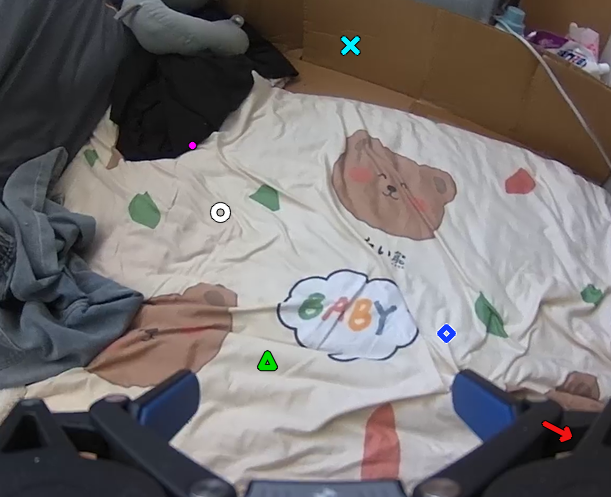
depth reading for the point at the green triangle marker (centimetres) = 50
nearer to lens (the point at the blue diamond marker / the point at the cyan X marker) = point at the blue diamond marker
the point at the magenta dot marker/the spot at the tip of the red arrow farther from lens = point at the magenta dot marker
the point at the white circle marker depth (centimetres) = 63
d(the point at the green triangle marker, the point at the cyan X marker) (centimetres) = 72
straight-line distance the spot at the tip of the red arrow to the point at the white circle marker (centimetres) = 60
